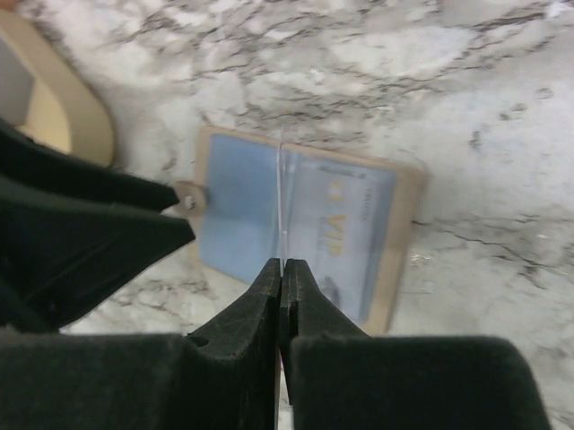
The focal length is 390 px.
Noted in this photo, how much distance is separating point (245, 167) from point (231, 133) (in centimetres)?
2.5

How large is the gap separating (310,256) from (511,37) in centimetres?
16.3

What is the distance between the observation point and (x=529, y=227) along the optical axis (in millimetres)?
188

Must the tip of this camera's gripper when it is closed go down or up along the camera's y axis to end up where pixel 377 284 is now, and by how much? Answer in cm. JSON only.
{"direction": "down", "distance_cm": 2.3}

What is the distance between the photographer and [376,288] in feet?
0.769

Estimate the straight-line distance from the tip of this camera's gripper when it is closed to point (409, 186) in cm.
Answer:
10.2

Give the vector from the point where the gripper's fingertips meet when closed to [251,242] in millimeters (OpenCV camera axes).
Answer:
(-25, 0, 127)

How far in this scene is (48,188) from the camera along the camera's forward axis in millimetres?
208

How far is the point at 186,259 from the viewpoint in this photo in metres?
0.313

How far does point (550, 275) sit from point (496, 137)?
0.074 metres

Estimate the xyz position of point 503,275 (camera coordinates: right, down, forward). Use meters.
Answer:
(0.114, 0.032, 0.198)

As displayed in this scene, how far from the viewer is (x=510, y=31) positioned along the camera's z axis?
0.180 metres

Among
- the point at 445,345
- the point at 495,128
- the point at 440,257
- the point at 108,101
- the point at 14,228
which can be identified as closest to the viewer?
the point at 445,345

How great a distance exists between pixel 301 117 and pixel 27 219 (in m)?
0.153

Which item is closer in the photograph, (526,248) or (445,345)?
(445,345)

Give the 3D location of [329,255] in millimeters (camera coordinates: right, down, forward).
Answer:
(27, 26, 246)

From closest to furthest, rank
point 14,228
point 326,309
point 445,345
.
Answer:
point 445,345
point 326,309
point 14,228

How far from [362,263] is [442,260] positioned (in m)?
0.047

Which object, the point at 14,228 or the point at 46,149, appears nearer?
the point at 14,228

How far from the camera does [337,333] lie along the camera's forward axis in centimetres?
7.8

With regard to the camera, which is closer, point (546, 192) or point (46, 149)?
point (546, 192)

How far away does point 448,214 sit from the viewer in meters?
0.207

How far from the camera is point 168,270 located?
0.325m

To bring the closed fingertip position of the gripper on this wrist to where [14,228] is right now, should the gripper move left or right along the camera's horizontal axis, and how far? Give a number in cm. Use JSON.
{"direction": "left", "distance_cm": 11.3}

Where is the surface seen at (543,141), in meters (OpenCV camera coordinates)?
(0.123, -0.035, 0.180)

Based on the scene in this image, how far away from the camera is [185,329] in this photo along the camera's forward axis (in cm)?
32.7

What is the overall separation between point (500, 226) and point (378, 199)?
0.066 m
